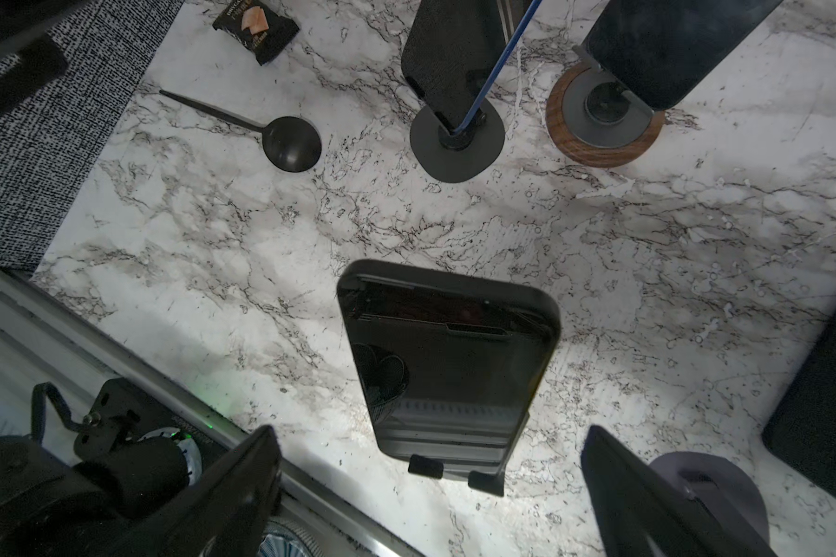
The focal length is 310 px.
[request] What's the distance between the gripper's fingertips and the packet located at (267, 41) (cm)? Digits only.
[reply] 39.3
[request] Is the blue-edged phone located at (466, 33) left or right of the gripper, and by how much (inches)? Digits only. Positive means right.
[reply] 0.7
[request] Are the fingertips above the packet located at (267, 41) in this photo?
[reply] No.
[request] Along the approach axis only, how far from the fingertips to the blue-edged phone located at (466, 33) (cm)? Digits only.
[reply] 17.1
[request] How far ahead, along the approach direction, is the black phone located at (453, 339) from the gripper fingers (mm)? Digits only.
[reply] 25
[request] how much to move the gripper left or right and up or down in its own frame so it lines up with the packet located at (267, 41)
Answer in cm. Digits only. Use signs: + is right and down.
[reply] [-17.5, -14.2]
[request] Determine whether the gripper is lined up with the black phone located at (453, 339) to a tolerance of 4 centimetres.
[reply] Yes.
